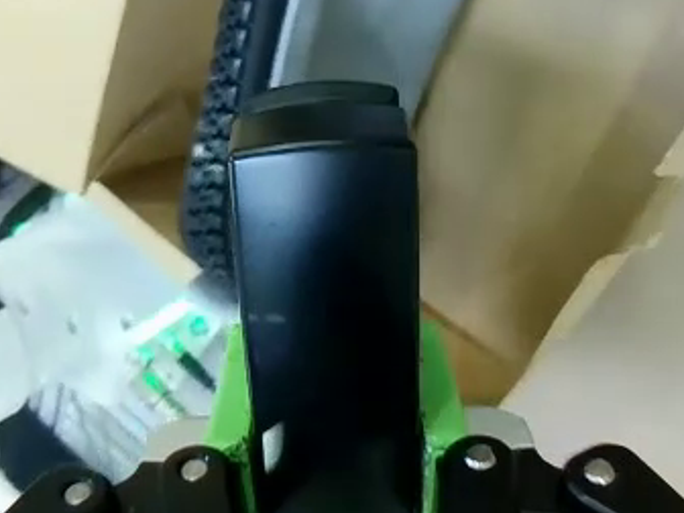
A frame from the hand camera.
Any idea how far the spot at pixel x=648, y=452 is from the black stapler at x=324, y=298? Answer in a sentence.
The actual distance between the spot at pixel x=648, y=452 and the black stapler at x=324, y=298 is close to 24.9 cm.
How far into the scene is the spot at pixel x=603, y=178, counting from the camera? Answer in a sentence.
The camera sees the spot at pixel x=603, y=178 at a depth of 26.9 cm.
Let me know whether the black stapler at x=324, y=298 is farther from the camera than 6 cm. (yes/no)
yes
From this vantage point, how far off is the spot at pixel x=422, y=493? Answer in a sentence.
The scene depth at the spot at pixel x=422, y=493 is 11.4 cm.
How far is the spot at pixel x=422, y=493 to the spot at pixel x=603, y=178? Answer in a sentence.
Taking depth into account, the spot at pixel x=422, y=493 and the spot at pixel x=603, y=178 are 19.0 cm apart.
